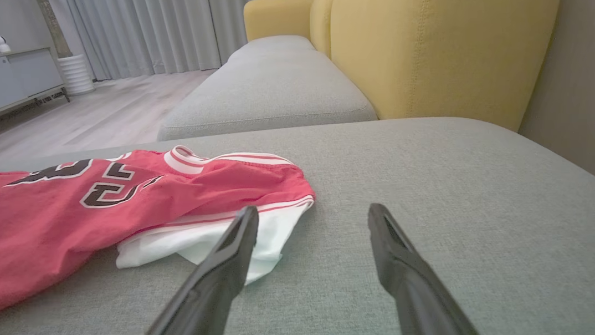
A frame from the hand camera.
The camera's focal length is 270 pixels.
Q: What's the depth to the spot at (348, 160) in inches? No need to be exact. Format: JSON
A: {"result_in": 13}
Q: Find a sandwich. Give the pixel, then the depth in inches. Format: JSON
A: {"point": null, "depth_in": null}
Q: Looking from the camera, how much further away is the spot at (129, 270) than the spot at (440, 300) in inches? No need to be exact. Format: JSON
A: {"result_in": 6}
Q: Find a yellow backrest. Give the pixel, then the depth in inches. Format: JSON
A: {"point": [441, 42], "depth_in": 21}
